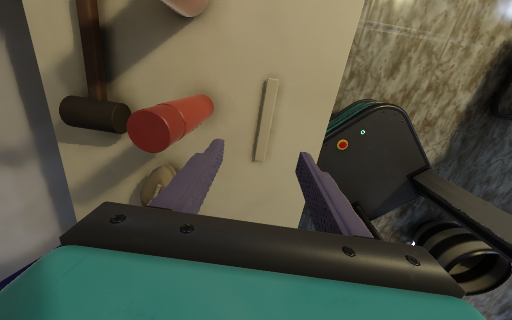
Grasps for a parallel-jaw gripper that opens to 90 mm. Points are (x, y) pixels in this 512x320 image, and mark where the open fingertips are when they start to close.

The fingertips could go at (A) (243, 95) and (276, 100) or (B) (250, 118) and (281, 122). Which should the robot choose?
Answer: B

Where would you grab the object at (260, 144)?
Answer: [[254, 121], [276, 123]]

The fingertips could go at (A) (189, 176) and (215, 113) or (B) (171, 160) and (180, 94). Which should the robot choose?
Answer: B

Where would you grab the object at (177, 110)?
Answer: [[146, 97], [179, 150]]

